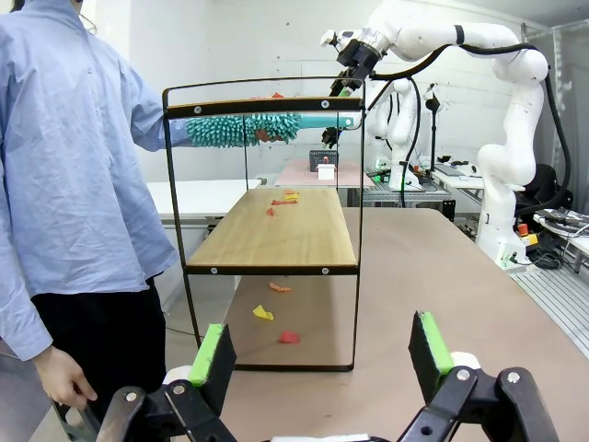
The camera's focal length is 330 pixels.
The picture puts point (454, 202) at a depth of 201.0 cm.
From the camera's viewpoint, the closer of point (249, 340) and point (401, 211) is point (249, 340).
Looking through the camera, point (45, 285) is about 40.9 cm away.
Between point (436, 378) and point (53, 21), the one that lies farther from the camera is point (53, 21).
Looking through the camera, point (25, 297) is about 34.3 cm away.
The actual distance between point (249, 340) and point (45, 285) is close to 33.7 cm.
